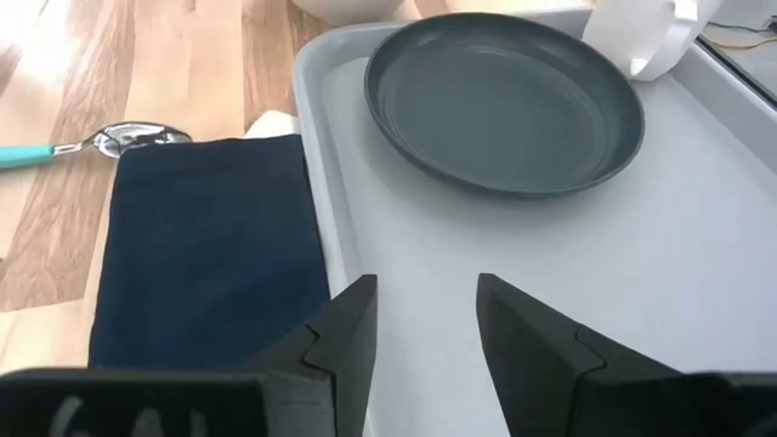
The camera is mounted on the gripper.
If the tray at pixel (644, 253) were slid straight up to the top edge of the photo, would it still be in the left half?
no
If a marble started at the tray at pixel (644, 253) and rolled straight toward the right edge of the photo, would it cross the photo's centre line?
no
